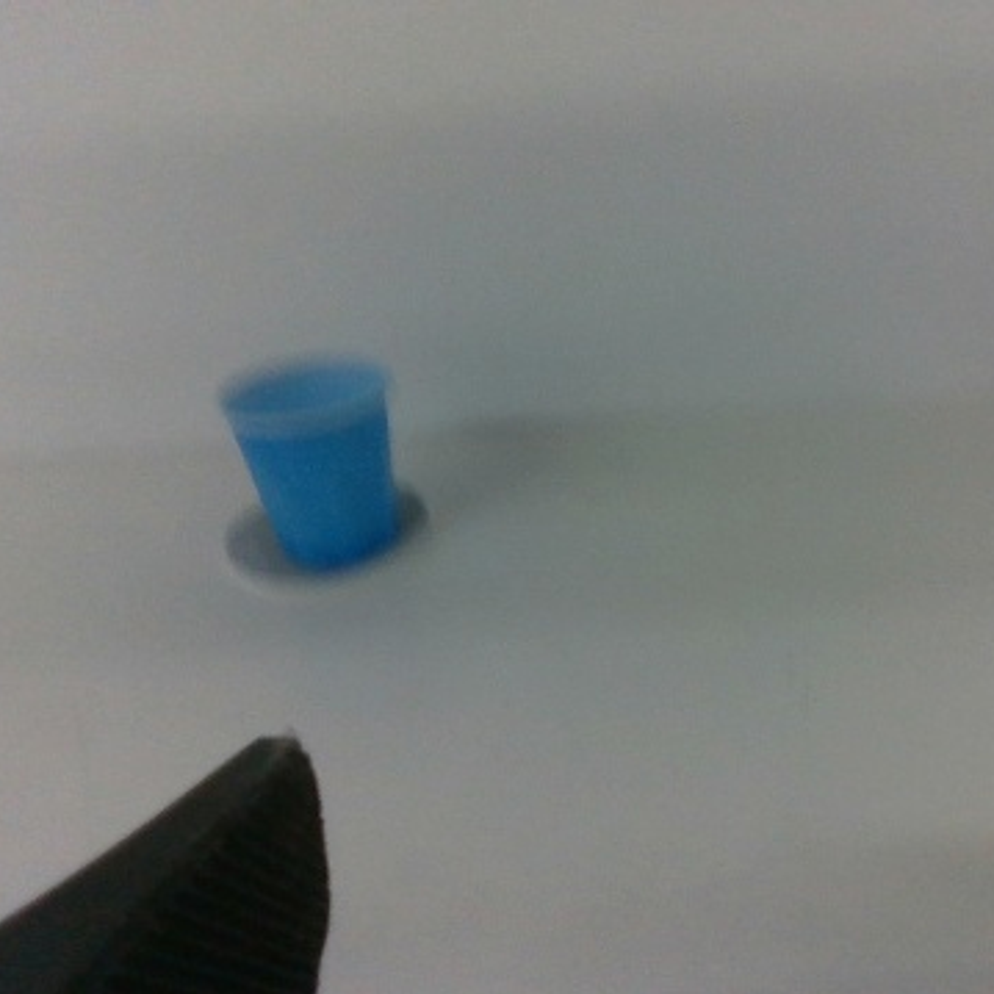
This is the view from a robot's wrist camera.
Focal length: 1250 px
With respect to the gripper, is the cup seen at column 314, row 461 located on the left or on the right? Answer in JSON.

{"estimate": "left"}

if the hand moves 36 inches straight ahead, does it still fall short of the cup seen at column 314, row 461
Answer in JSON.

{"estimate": false}

